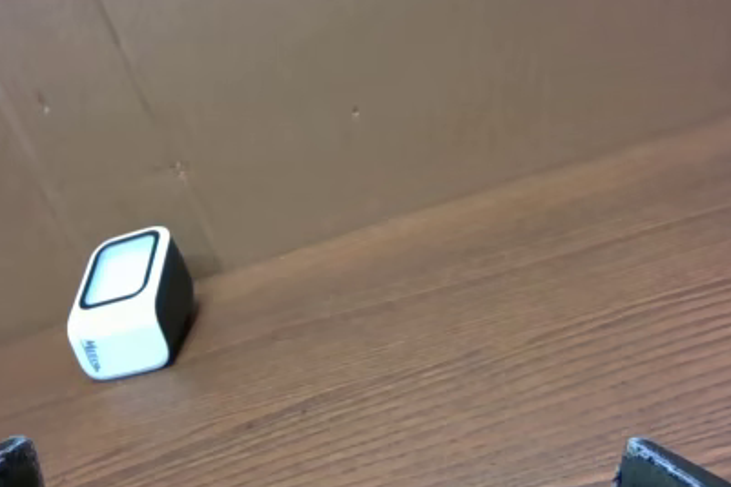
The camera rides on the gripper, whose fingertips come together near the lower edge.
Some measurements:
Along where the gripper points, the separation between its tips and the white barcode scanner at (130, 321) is 35.7 cm.
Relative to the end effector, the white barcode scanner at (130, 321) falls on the left.
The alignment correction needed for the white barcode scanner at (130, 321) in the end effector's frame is 16.7 cm left and 18.9 cm down.
